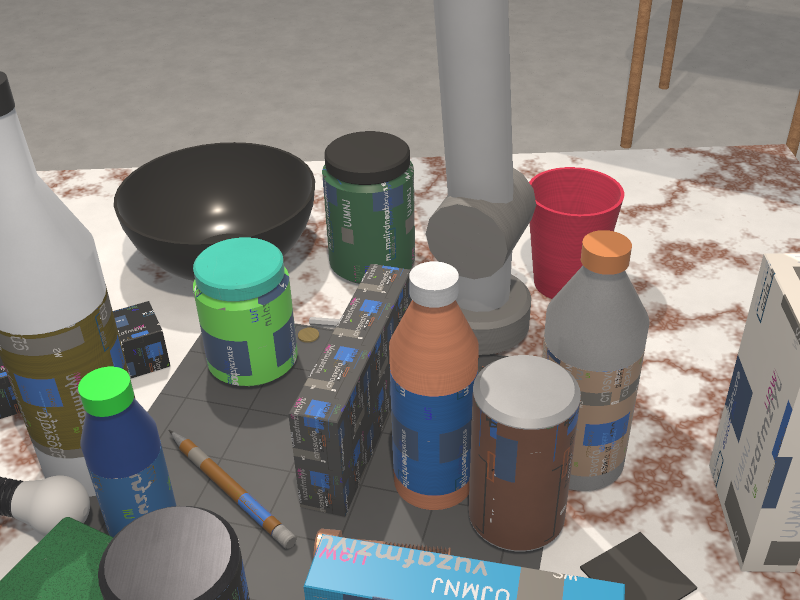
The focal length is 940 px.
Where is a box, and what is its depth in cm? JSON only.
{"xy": [348, 394], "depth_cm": 61.6}
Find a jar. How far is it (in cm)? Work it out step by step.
Location: (245, 311)
Opposite edges: (232, 239), (260, 384)
Size in the image = √((260 − 232)² + (384 − 239)²) = 148 px
Physical size ≈ 11.7 cm
Depth = focal length × physical size ÷ size in the image = 940 × 11.7 ÷ 148 = 74.3 cm
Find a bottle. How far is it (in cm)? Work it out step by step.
Location: (599, 354)
Opposite edges: (542, 355), (641, 365)
Size in the image = √((641 − 542)² + (365 − 355)²) = 100 px
Physical size ≈ 6.4 cm
Depth = focal length × physical size ÷ size in the image = 940 × 6.4 ÷ 100 = 60.2 cm
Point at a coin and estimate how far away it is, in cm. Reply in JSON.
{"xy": [308, 335], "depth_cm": 80.9}
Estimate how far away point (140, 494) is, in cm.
58.5
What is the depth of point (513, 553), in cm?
62.4
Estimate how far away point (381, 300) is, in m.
0.697
